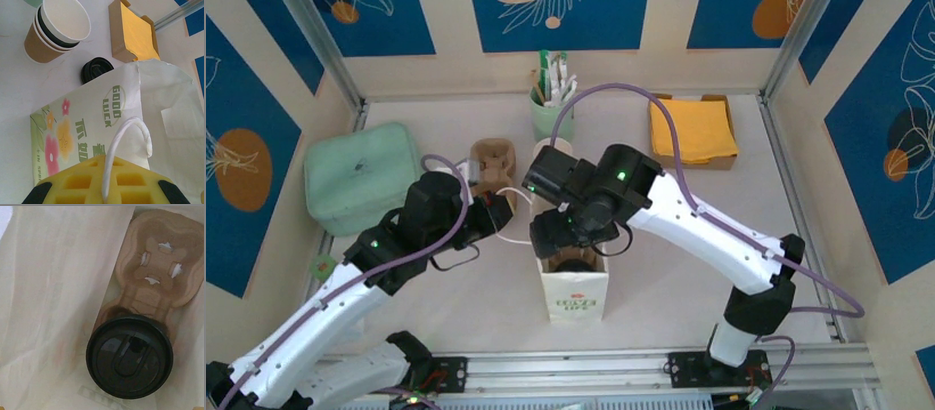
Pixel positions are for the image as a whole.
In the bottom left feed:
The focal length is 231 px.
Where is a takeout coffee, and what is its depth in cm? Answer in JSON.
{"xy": [130, 356], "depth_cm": 22.4}
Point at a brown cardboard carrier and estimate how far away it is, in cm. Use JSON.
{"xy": [163, 261], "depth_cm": 31.9}
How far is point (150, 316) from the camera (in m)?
0.295
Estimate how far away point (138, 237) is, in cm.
28.4
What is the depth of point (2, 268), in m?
0.091
